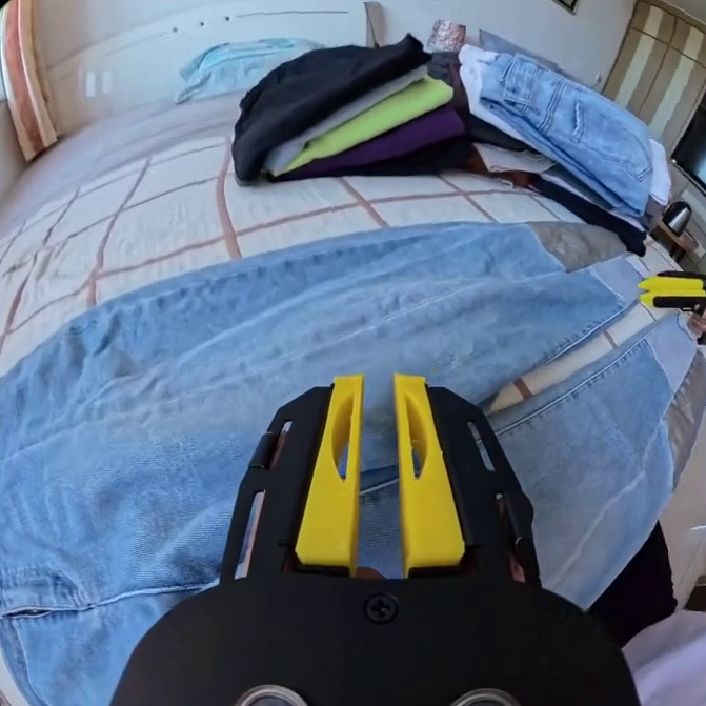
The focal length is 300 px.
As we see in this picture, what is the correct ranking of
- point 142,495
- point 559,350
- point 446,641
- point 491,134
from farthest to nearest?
1. point 491,134
2. point 559,350
3. point 142,495
4. point 446,641

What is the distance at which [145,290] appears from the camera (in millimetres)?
272

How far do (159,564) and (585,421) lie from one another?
366 mm

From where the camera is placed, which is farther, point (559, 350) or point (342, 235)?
point (342, 235)

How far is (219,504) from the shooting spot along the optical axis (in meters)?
0.155

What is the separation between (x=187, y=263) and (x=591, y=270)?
60.2 cm

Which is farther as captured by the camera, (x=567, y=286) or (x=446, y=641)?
(x=567, y=286)

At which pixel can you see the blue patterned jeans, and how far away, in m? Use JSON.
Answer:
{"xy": [281, 342], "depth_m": 0.253}

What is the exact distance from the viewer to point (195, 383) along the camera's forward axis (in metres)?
0.224

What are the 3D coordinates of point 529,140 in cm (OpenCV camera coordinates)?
(31.2, -39.8, 40.0)

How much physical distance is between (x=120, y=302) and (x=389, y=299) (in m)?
0.287

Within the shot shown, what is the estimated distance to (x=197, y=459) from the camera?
0.578ft

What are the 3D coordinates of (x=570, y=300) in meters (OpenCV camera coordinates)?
(0.292, -0.078, 0.329)

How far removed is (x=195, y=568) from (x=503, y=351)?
300 millimetres

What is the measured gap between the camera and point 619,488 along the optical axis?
0.638 feet

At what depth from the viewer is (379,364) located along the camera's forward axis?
246 millimetres

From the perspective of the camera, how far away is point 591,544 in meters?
0.171

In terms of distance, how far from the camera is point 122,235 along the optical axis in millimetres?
357
